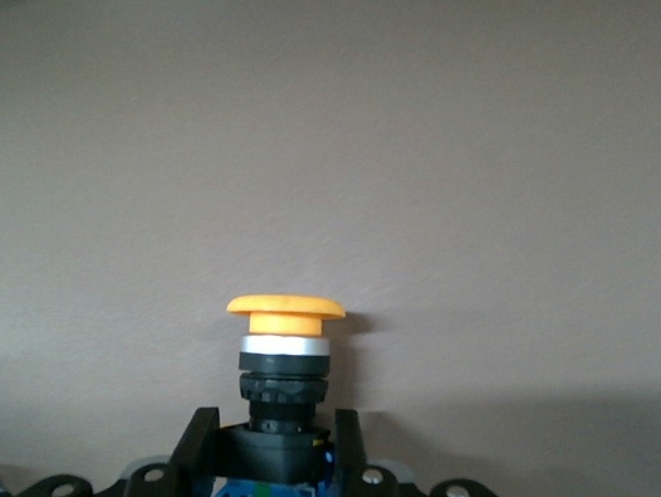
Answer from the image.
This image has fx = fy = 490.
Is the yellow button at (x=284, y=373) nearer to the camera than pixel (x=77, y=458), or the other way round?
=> the yellow button at (x=284, y=373)
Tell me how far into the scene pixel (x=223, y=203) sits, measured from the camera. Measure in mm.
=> About 202 mm from the camera.
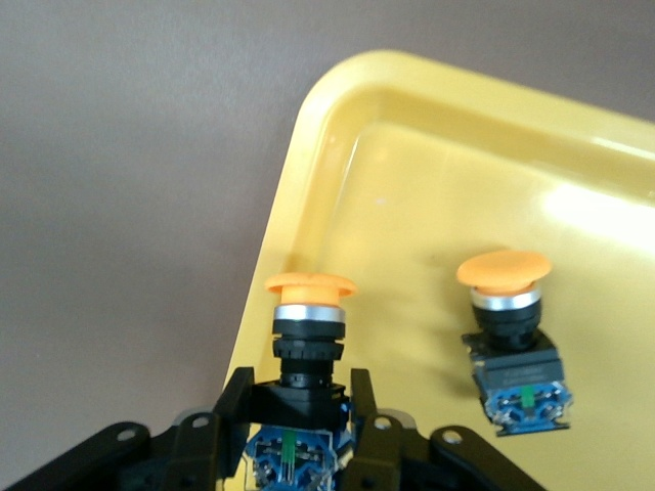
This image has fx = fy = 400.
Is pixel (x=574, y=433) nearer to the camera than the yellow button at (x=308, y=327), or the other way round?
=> the yellow button at (x=308, y=327)
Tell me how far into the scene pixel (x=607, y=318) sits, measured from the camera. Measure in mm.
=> About 193 mm from the camera.
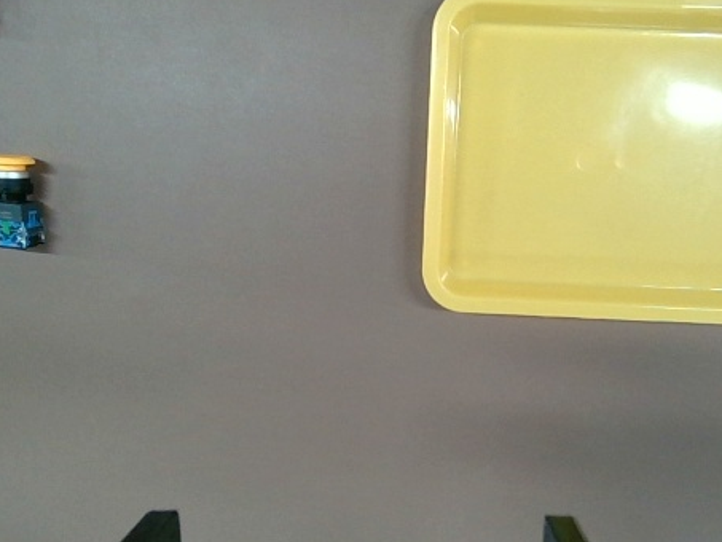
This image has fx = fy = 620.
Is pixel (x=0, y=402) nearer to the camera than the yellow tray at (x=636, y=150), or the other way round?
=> the yellow tray at (x=636, y=150)
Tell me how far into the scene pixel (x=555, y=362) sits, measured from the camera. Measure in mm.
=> About 554 mm from the camera.
